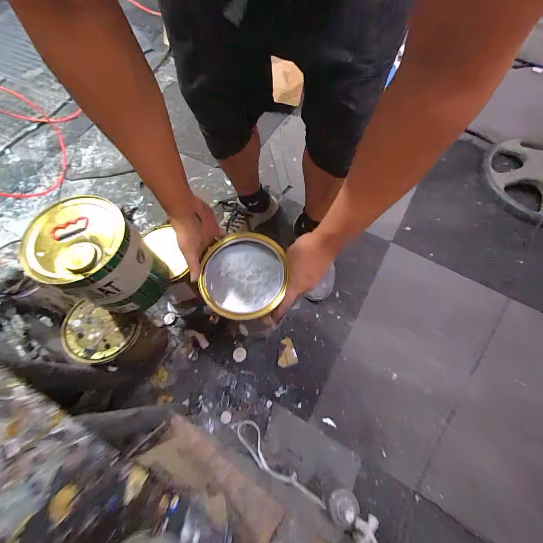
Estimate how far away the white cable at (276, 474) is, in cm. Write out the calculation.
Edge pixels: (245, 420), (321, 508)
Physical span ≈ 27.5 cm
Apparent span = √((321 − 245)² + (508 − 420)²) = 116 px
Focal length ≈ 260 px
Distance from the camera = focal length × physical span ÷ apparent span = 260 × 27.5 ÷ 116 = 61.6 cm
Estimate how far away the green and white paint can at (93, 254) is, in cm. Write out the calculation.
Edge pixels: (27, 226), (169, 284)
Physical span ≈ 30.3 cm
Apparent span = √((169 − 27)² + (284 − 226)²) = 153 px
Distance from the camera = focal length × physical span ÷ apparent span = 260 × 30.3 ÷ 153 = 51.5 cm
